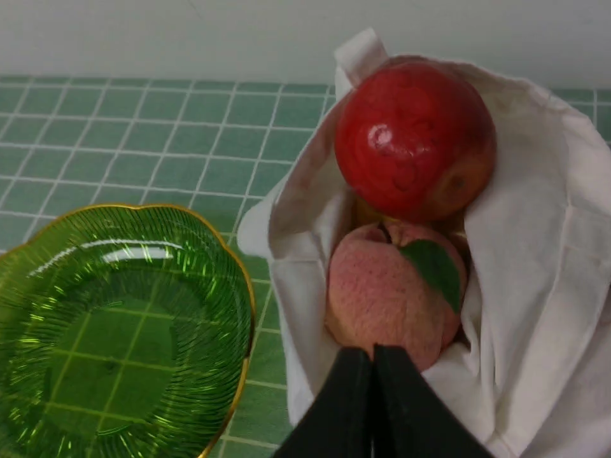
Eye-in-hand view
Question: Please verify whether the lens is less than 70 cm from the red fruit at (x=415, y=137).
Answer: yes

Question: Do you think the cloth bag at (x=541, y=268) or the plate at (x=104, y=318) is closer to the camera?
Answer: the cloth bag

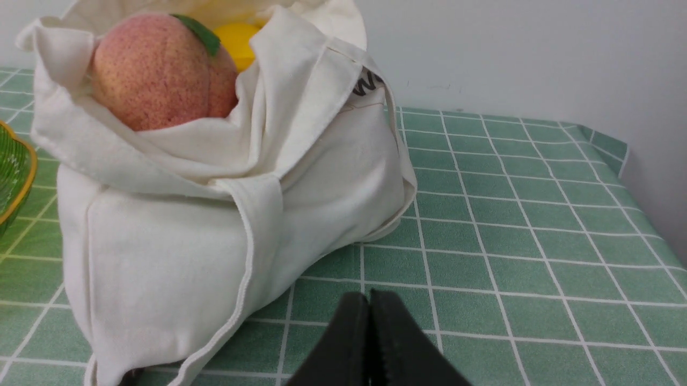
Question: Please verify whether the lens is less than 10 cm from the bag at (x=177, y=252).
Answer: no

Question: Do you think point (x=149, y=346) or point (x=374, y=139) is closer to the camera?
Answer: point (x=149, y=346)

